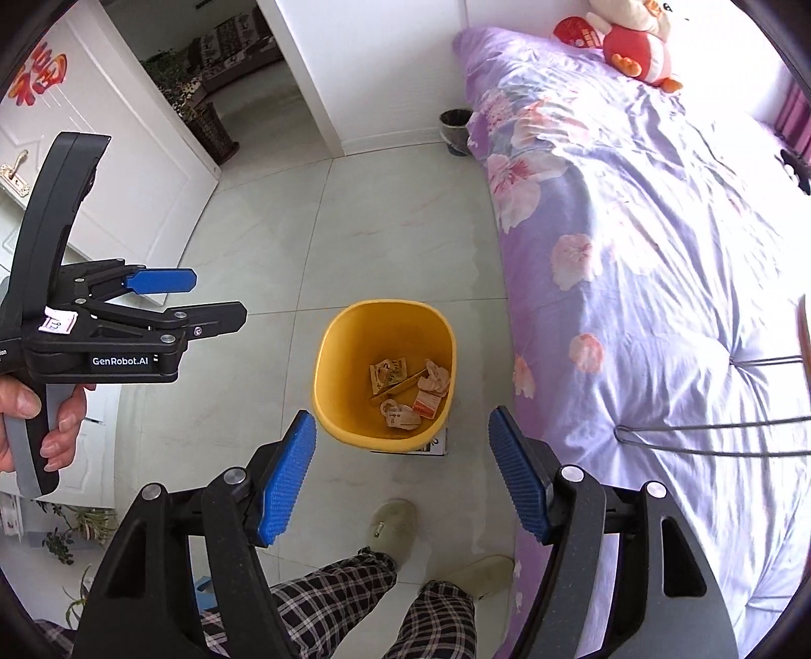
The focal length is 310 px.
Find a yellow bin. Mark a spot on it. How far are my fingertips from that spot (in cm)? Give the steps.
Where the fingertips would meet: pixel (407, 420), depth ≈ 12.9 cm
Yellow bin: pixel (375, 330), depth ≈ 56.2 cm
Ahead = object depth - fingertip depth = 56.2 - 12.9 = 43.3 cm
Right of the fingertips ≈ -5.4 cm
Down from the fingertips ≈ -4.3 cm
Distance = √(ahead² + right² + down²) = √(43.3² + (-5.4)² + (-4.3)²) = 43.8 cm
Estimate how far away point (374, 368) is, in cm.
64.6
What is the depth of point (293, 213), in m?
1.15
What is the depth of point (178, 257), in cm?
121.2
